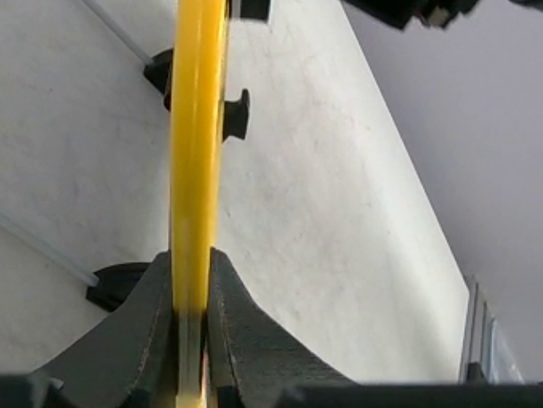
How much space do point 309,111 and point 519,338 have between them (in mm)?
564

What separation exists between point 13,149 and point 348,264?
33.6cm

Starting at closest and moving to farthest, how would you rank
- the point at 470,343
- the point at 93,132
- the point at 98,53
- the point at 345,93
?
the point at 93,132, the point at 98,53, the point at 345,93, the point at 470,343

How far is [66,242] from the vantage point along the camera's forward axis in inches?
10.20

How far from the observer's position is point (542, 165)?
0.857m

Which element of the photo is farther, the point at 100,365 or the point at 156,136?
the point at 156,136

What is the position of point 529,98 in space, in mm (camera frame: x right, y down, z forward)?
(325, -134, 835)

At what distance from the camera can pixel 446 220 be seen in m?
0.919

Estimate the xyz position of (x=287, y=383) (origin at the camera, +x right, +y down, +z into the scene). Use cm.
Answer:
(0.2, 2.1, 7.6)

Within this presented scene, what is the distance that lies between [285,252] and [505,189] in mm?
539

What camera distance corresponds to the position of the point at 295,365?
0.272 ft

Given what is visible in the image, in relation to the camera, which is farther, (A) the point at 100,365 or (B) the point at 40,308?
(B) the point at 40,308

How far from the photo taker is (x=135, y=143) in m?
0.325

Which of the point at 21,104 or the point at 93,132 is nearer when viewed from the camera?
the point at 21,104

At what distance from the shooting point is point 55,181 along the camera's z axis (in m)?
0.264

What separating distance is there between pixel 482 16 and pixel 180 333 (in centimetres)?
80.7

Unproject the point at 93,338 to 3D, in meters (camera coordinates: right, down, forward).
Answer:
(-0.026, 0.020, 0.091)

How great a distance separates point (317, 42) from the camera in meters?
0.670

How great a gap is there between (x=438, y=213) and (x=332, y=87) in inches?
13.23

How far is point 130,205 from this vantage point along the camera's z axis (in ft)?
1.001

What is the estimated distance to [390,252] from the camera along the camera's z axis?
642 mm

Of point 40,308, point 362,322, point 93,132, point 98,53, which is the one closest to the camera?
point 40,308

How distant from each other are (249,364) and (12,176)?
19.4 cm
